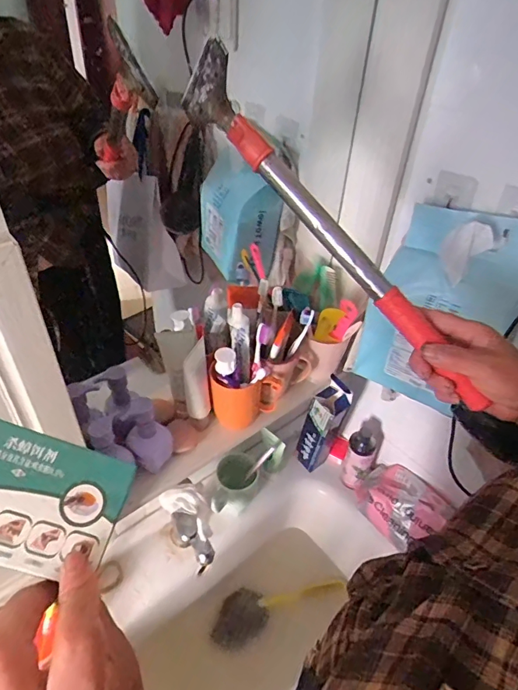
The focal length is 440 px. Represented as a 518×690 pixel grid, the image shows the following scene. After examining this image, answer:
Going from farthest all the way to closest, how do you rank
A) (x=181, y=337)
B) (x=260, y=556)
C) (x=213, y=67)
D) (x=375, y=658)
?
(x=260, y=556) → (x=181, y=337) → (x=213, y=67) → (x=375, y=658)

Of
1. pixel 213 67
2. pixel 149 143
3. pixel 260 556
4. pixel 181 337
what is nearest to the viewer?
pixel 213 67

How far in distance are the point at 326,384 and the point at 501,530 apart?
575 mm

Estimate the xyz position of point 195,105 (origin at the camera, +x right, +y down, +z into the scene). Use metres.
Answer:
(-0.060, -0.225, 0.419)

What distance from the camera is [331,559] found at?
934 millimetres

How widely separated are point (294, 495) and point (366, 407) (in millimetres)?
248

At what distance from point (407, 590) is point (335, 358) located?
0.56 m

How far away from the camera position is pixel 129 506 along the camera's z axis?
0.64 m

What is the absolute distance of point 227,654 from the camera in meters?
0.81

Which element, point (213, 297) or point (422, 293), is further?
point (213, 297)

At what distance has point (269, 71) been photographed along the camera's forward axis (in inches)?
31.26

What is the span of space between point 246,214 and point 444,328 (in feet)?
1.64

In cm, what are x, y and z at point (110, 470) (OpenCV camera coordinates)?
(-7.8, 6.6, 23.3)

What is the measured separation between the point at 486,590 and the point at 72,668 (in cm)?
19.5

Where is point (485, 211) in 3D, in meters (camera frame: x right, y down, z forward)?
(0.292, -0.173, 0.575)

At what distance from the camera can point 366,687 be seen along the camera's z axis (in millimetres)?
220

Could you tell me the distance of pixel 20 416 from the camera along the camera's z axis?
40.7cm

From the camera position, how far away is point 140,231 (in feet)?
3.77

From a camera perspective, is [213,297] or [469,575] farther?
[213,297]

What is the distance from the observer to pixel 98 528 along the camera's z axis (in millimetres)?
222

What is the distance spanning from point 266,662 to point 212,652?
0.330ft

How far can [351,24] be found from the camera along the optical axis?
0.61 metres

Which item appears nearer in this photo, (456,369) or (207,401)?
(456,369)
